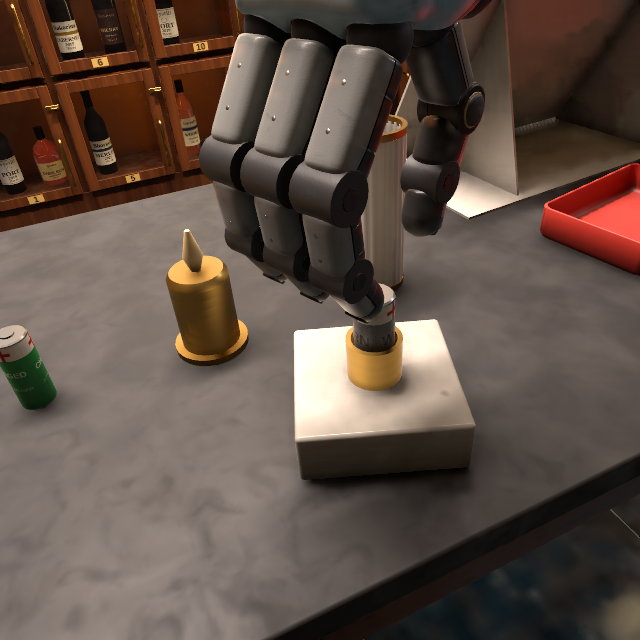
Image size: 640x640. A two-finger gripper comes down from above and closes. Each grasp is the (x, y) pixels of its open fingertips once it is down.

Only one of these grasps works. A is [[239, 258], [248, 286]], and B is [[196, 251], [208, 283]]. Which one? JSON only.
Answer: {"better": "B", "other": "misses"}

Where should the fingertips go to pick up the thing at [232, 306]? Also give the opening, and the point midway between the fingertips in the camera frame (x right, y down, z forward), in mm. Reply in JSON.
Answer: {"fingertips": [[162, 275], [226, 260]], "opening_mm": 50, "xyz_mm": [-97, -41, 429]}

